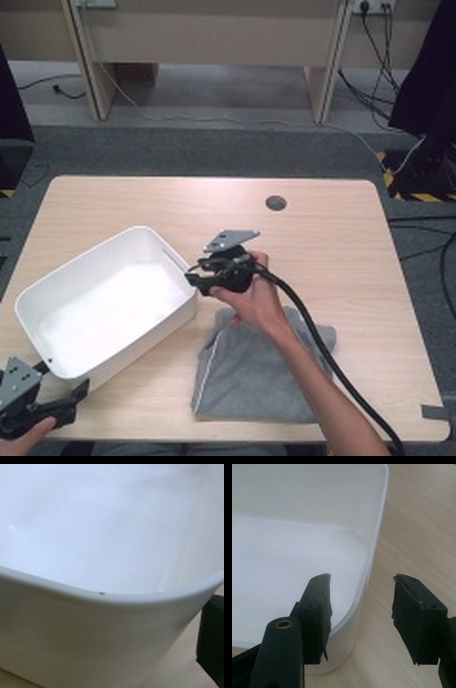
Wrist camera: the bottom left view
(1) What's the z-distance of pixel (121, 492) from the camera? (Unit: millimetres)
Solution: From the viewpoint of this photo, pixel (121, 492) is 248 mm away.
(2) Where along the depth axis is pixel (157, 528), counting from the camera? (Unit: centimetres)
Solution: Looking through the camera, pixel (157, 528) is about 22.6 cm away.
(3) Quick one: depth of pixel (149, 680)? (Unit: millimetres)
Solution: Along the camera's viewing axis, pixel (149, 680) is 154 mm out.
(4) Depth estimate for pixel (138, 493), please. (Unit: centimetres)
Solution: The camera sees pixel (138, 493) at a depth of 24.9 cm.
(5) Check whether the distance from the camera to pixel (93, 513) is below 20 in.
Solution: Yes.
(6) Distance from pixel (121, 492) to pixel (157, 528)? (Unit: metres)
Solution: Going straight from pixel (157, 528) to pixel (121, 492) covers 0.048 m.
